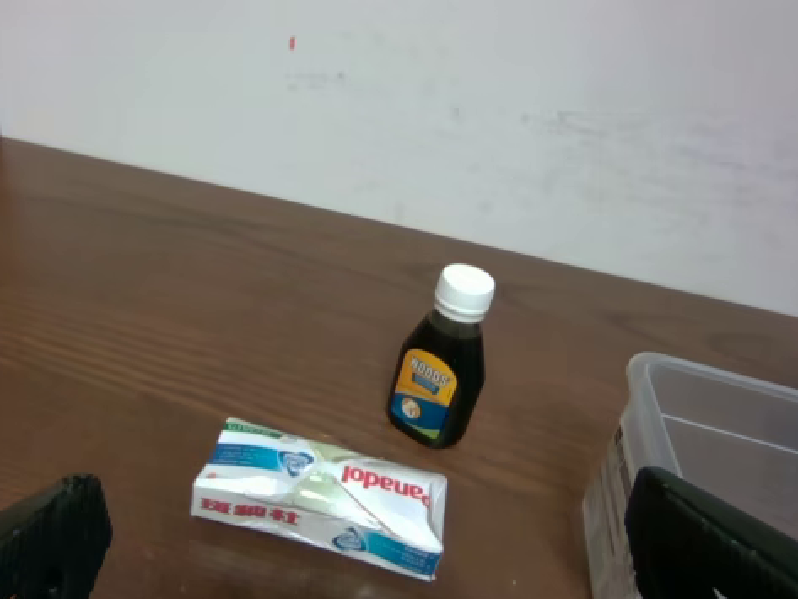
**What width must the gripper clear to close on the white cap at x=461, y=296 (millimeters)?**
About 30 mm across.

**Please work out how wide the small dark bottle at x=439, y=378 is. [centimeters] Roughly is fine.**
It's about 5 cm across.

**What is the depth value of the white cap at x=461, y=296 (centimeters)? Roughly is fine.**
That's 29 cm.

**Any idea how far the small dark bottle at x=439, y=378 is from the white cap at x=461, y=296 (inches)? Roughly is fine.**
The distance is about 2 in.

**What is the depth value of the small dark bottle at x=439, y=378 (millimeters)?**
The camera is 314 mm from the small dark bottle at x=439, y=378.

